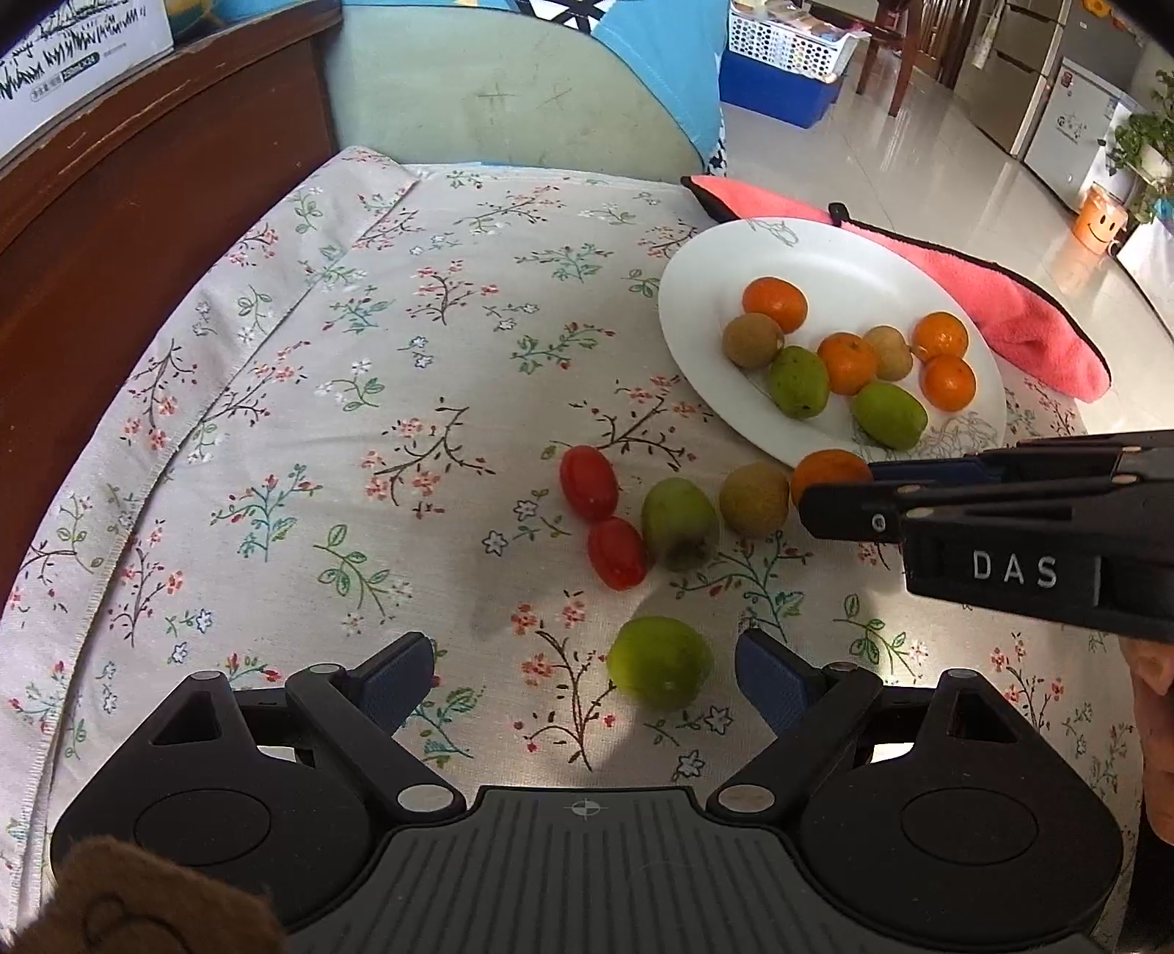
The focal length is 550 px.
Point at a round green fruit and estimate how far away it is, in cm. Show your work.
Position in the image: (659, 663)
Endpoints: (635, 702), (682, 622)
Apparent span = √((682 - 635)² + (702 - 622)²) = 93 px
Actual span ≈ 3.0 cm
Depth = focal length · actual span / apparent span = 550 · 3.0 / 93 = 17.7 cm
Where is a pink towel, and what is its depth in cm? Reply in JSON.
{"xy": [1021, 323], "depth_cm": 27.2}
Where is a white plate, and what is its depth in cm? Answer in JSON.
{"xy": [837, 250], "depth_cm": 29.3}
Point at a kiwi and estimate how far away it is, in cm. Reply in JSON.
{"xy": [754, 497], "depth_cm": 19.4}
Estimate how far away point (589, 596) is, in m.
0.194
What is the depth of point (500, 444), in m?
0.226
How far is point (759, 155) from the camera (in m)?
1.140
